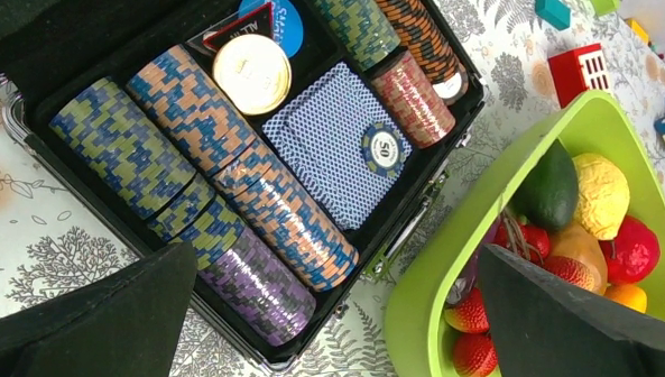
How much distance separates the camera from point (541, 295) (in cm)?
10.2

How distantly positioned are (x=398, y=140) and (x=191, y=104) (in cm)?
16.4

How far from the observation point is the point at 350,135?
13.50 inches

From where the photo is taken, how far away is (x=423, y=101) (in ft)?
1.187

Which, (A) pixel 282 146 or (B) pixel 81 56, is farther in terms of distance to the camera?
(A) pixel 282 146

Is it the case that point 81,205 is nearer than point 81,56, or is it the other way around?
point 81,56

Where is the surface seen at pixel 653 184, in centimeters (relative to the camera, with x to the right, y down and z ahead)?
(33.3, -0.4, 49.0)

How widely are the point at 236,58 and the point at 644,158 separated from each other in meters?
0.419

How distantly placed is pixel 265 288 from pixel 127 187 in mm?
92

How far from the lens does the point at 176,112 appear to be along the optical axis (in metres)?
0.262

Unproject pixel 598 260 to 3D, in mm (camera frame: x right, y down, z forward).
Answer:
(255, 69, 454)

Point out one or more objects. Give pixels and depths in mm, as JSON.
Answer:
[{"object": "strawberries", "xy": [469, 315], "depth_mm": 381}]

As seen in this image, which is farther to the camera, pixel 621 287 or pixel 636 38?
pixel 636 38

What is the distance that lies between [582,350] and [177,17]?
262 mm

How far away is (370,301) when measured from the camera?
14.61 inches

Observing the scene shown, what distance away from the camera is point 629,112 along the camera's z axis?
0.642m

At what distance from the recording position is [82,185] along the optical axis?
23.9 cm

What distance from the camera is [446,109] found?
1.235ft
